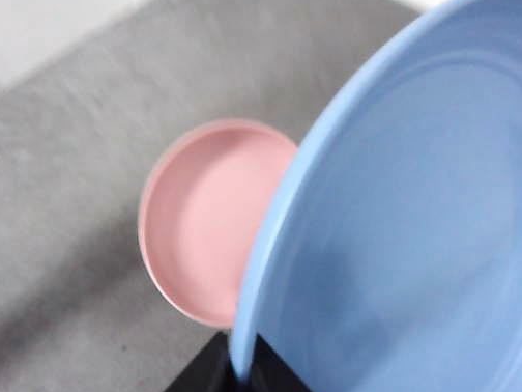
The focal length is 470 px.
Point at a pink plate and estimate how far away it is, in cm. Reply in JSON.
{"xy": [209, 190], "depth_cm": 46.6}
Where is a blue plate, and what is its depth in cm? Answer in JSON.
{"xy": [400, 283], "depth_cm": 16.3}
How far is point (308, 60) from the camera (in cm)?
67.2
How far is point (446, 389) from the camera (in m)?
0.184
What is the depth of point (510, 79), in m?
0.152
